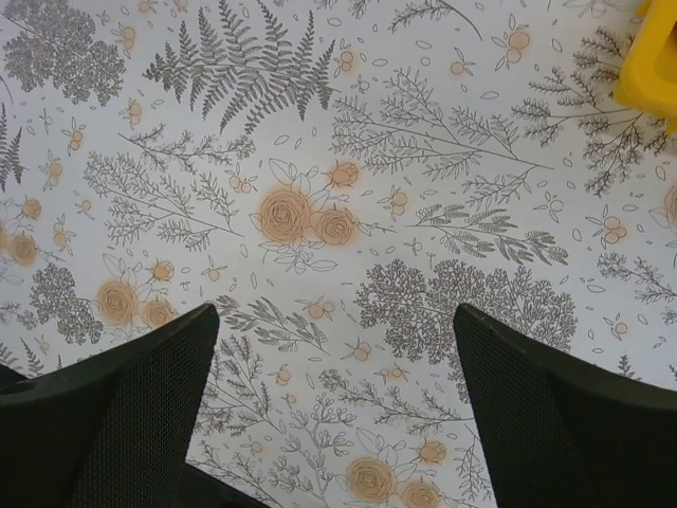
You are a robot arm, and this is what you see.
**Question:** Measure the surface at column 644, row 41 to the surface at column 624, row 193, straight line. Give it in inches.
**Answer:** 3.9 inches

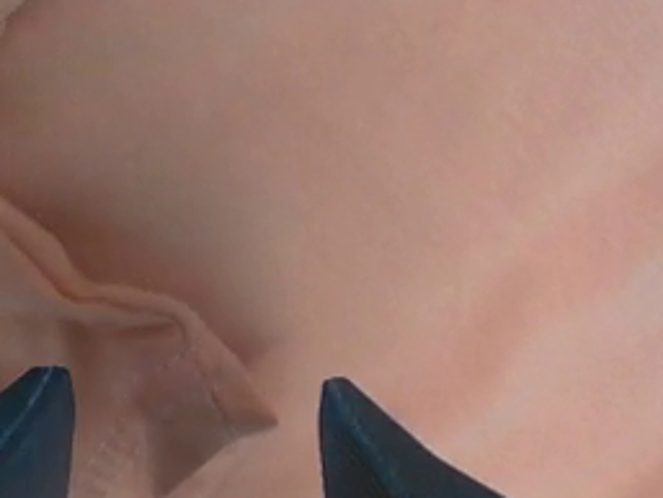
**Question:** Measure the surface at column 60, row 81 to the surface at column 486, row 481, straight line. Give it in inches.
**Answer:** 4.4 inches

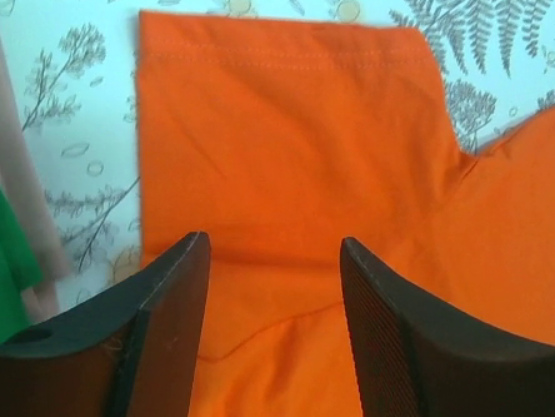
**Question:** Measure the surface at column 536, row 89 to the surface at column 98, row 211, straight line. Give it in inches.
**Answer:** 10.1 inches

